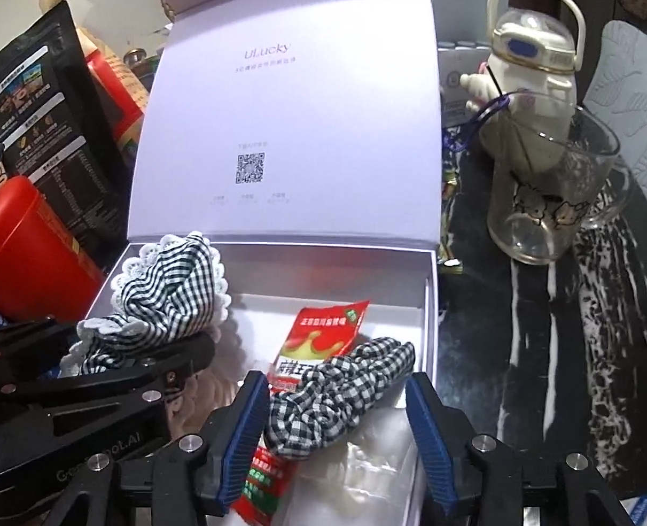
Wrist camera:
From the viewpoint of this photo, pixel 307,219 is 18.3 centimetres away.
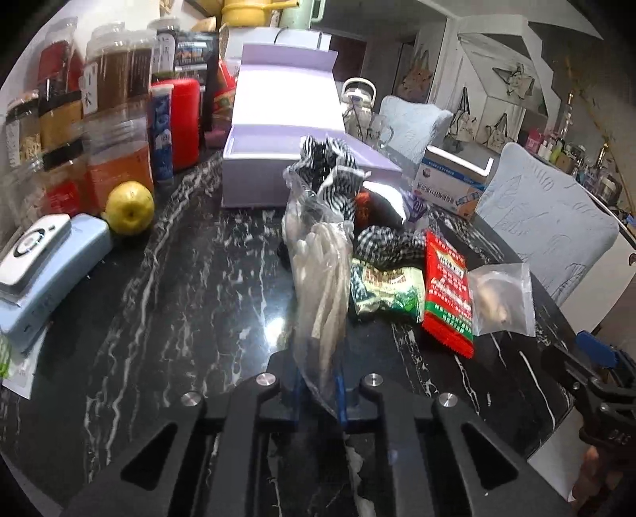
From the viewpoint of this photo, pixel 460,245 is 28.5 centimetres away.
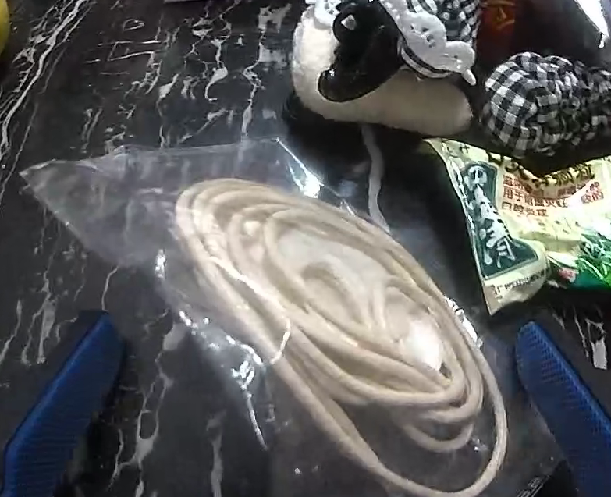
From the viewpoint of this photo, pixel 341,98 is 12.8 centimetres away.
